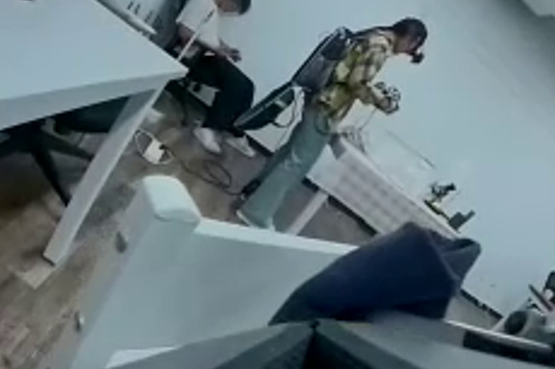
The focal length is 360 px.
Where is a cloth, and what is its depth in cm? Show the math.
Pixel: (215, 71)
Edges: (212, 54), (235, 120)
Size in the image = √((235 - 212)² + (120 - 54)²) = 70 px
True size ≈ 52.1 cm
Distance from the camera = focal length × true size / size in the image = 360 × 52.1 / 70 = 267.9 cm
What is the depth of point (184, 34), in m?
2.472
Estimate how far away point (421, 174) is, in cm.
185.3
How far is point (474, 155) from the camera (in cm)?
344.8
